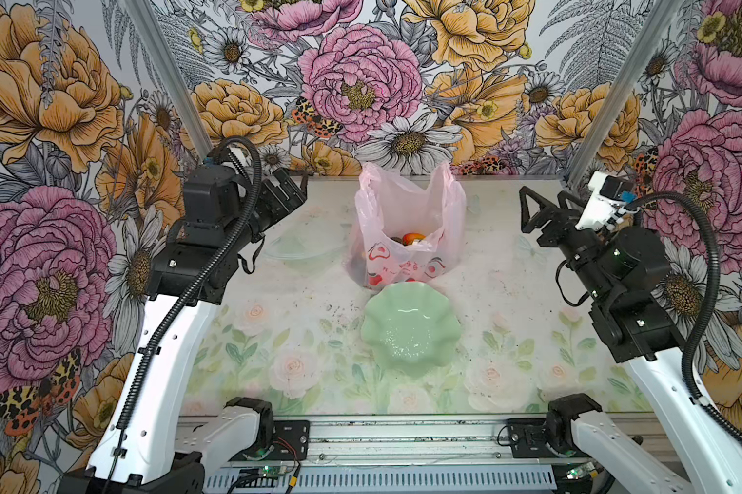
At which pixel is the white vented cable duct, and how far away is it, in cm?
(215, 478), 71.4 cm
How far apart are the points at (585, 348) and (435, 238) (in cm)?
46.1
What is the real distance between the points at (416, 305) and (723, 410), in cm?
64.3
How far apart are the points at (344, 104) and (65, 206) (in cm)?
68.8
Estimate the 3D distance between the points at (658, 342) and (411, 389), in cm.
50.7
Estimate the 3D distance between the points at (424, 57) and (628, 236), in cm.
69.2
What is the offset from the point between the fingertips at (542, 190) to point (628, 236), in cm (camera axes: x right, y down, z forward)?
3.5, 7.0, -17.8
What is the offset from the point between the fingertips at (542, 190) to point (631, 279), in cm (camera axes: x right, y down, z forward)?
3.5, 12.5, -18.4
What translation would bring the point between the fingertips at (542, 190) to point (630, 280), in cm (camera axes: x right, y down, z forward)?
3.4, 12.6, -18.4
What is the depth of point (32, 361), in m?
0.601
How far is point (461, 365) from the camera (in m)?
0.853
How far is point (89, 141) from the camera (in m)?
0.725
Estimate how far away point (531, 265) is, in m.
1.035
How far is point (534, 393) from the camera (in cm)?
81.9
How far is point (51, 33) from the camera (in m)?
0.641
